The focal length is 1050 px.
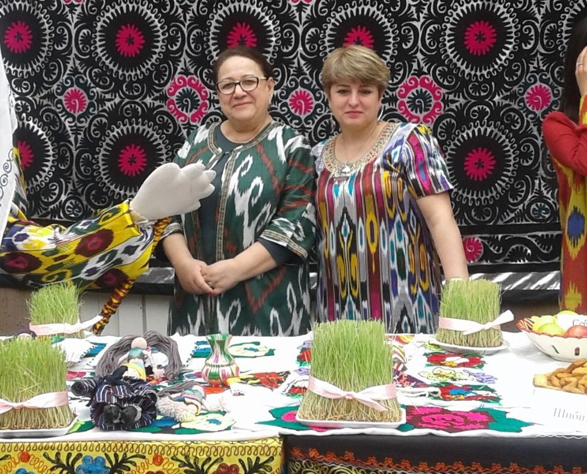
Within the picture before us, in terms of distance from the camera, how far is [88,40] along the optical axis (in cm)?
368

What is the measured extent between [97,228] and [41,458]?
2.47 ft

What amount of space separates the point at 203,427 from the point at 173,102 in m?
2.16

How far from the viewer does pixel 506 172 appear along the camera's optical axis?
3668mm

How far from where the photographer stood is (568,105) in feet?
10.2

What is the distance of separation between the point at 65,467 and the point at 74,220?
2215mm

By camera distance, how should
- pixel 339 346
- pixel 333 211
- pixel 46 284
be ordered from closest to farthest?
1. pixel 339 346
2. pixel 46 284
3. pixel 333 211

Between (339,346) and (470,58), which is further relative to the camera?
(470,58)

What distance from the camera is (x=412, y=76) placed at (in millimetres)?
3634

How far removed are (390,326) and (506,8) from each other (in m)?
1.34

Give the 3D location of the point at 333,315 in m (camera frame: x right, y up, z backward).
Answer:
(0.11, -0.22, -2.93)

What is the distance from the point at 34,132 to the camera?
3.74 metres

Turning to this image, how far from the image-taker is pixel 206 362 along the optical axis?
207 centimetres

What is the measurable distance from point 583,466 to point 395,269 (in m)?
1.21

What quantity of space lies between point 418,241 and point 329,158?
34 cm

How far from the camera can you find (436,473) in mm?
1667

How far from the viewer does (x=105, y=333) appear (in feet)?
13.5

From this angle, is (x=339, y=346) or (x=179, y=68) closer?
(x=339, y=346)

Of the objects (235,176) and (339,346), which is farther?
(235,176)

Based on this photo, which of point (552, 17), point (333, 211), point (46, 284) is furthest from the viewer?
point (552, 17)

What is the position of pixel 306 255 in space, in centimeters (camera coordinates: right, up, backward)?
(4, -5, -284)

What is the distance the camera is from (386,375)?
175cm

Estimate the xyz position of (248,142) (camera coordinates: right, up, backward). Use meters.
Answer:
(-0.12, 0.26, -2.91)
